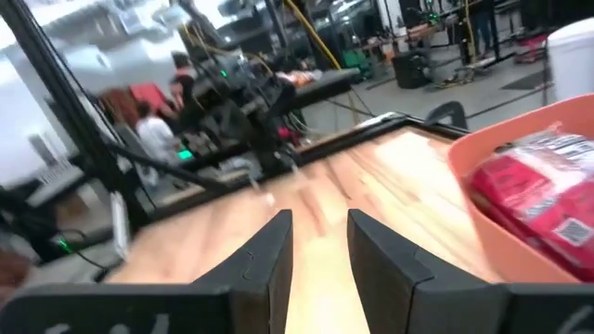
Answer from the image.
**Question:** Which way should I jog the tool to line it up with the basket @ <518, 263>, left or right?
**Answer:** right

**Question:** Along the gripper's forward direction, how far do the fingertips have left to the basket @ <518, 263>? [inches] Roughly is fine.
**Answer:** 4 in

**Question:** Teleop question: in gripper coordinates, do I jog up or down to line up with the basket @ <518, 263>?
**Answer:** down

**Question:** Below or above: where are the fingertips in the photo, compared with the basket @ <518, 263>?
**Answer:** above

